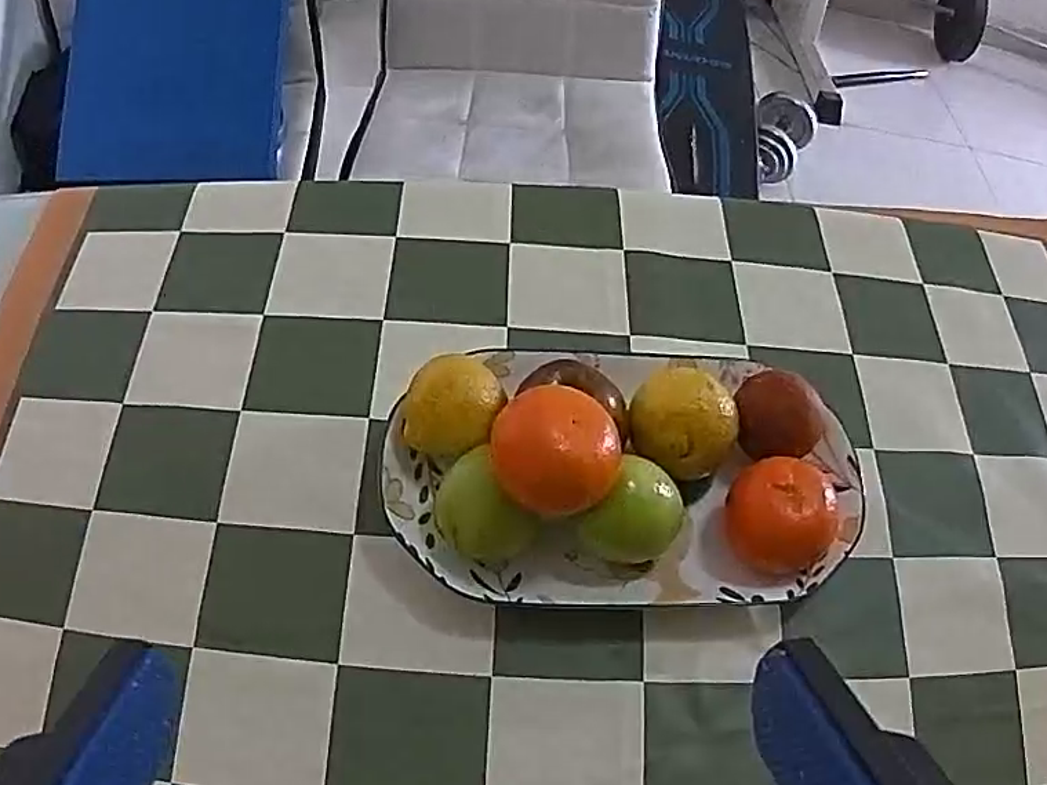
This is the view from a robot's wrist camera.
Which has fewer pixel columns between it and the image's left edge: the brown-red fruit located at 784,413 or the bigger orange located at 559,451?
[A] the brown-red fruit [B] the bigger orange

B

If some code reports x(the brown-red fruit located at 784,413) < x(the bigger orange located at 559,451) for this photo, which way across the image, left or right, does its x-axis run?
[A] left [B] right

A

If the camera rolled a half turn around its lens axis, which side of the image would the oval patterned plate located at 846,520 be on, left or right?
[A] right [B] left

B

